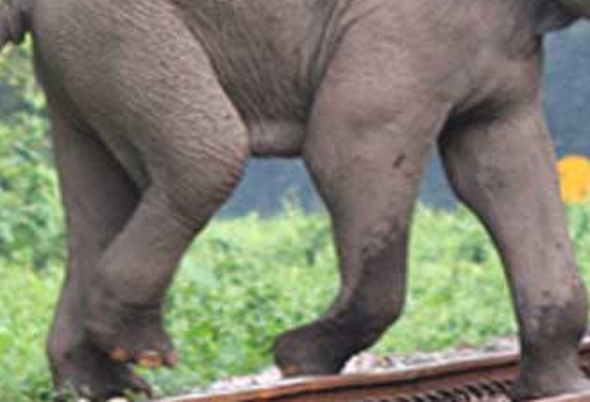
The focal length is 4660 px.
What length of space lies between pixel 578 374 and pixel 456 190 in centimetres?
125

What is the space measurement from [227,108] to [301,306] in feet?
57.4

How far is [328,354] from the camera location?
704 inches

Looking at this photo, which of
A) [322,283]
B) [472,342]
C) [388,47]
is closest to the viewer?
[388,47]

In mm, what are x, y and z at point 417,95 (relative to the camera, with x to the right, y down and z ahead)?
(441, -380, 16818)

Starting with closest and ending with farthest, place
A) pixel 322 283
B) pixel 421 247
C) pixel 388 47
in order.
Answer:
1. pixel 388 47
2. pixel 322 283
3. pixel 421 247

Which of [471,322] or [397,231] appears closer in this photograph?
[397,231]

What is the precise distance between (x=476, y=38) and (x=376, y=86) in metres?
0.50

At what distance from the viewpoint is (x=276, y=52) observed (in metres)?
17.4

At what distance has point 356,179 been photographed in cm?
1673

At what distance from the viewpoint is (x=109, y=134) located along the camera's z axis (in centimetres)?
1774

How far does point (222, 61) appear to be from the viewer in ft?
57.4

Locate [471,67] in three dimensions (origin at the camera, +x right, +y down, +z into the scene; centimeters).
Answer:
(64, -49, 1704)

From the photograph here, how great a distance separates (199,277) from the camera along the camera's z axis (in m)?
38.4

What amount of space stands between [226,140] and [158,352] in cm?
89

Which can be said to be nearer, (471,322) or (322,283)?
(471,322)

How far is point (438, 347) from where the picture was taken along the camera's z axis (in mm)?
28197

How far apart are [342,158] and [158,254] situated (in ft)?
2.80

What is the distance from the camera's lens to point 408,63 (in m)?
16.8

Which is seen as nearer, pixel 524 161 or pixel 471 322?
pixel 524 161

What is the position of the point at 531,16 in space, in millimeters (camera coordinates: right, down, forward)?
(878, -682, 17289)

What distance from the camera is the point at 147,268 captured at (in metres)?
17.2

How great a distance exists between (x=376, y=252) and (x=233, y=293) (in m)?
17.0
